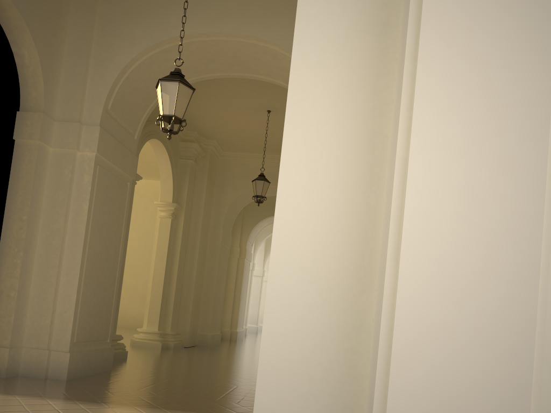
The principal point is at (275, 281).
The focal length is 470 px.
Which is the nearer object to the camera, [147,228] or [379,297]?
[379,297]

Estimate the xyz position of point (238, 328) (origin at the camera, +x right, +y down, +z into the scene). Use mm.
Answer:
(-1624, 2028, 20461)

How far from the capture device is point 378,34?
8.04 ft

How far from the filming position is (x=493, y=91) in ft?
6.45

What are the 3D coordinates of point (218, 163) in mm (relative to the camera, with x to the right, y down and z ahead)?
(-1940, -4050, 16105)

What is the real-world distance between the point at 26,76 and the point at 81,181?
1.70 m

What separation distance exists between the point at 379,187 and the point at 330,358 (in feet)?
2.96

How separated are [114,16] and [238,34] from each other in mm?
2079

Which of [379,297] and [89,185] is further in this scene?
[89,185]

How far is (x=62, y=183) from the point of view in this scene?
24.2 ft

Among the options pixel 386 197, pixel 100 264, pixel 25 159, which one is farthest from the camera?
pixel 100 264

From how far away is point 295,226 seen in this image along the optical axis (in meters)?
2.42

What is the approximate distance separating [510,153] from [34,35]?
23.9 ft

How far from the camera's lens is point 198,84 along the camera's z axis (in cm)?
1125

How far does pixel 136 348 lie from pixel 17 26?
329 inches

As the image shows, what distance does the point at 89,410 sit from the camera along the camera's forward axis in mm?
5516

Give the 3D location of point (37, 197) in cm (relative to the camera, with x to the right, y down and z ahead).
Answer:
(-366, -130, 725)

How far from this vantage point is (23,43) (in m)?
6.86

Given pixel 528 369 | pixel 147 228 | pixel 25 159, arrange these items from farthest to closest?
pixel 147 228
pixel 25 159
pixel 528 369

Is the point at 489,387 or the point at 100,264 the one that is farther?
the point at 100,264

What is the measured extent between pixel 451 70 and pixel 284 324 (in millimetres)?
1369

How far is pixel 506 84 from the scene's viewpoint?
196 centimetres

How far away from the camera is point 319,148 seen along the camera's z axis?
2439 millimetres
